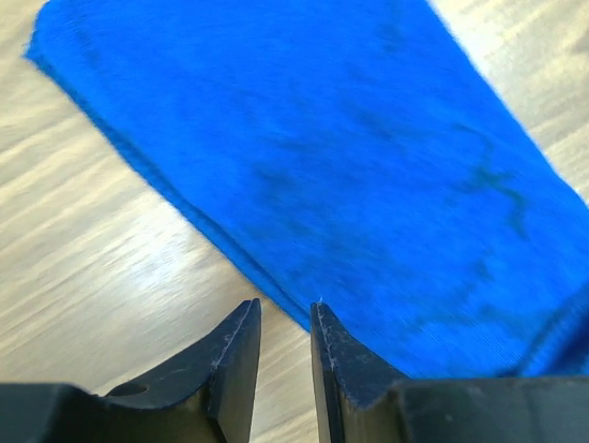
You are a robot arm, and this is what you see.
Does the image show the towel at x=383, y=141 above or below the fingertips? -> Above.
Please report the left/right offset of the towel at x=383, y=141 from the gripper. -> Right by 4.1 centimeters.
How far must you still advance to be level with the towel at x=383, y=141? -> 6.8 centimeters.
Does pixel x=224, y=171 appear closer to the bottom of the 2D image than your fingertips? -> No.
